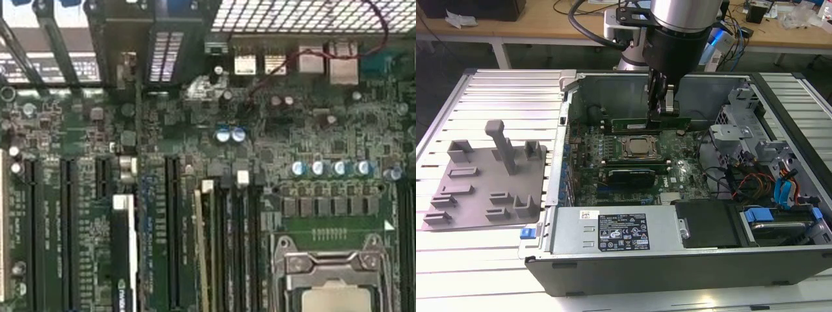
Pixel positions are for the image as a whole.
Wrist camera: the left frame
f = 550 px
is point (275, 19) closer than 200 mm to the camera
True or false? False
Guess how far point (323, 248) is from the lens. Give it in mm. 333
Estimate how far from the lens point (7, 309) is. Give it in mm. 304
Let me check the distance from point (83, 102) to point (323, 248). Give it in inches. 6.7
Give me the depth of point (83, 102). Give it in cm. 32.6
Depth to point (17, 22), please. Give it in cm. 22.6
